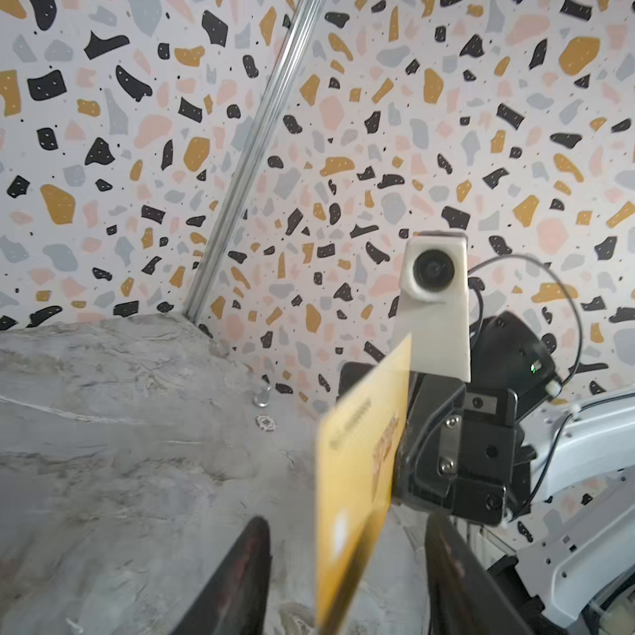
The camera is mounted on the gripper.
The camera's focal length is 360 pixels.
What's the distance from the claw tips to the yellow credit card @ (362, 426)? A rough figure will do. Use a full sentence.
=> The distance from the fingertips to the yellow credit card @ (362, 426) is 3cm.
